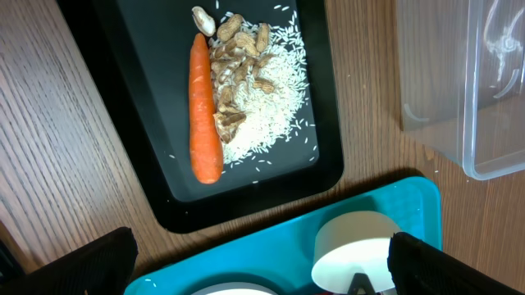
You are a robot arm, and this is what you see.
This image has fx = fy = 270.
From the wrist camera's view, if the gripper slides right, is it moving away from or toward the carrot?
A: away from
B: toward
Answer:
A
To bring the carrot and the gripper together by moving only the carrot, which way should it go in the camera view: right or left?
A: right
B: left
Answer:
A
